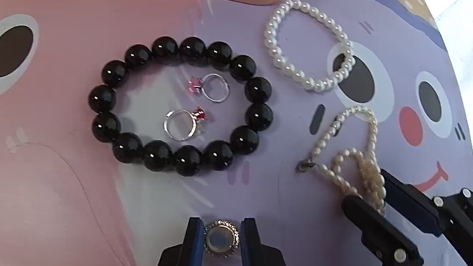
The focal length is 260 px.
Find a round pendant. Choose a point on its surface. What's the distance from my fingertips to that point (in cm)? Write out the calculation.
Where the fingertips would meet: pixel (222, 221), depth ≈ 13.1 cm
Round pendant: pixel (222, 239), depth ≈ 13.0 cm
Forward = object depth - fingertip depth = 13.0 - 13.1 = -0.1 cm
Right of the fingertips ≈ 0.0 cm
Down from the fingertips ≈ 0.9 cm
Total distance = sqrt(forward^2 + right^2 + down^2) = sqrt((-0.1)^2 + 0.0^2 + 0.9^2) = 0.9 cm
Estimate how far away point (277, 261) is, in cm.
8.8
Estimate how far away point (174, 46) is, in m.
0.136
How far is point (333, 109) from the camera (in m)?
0.162
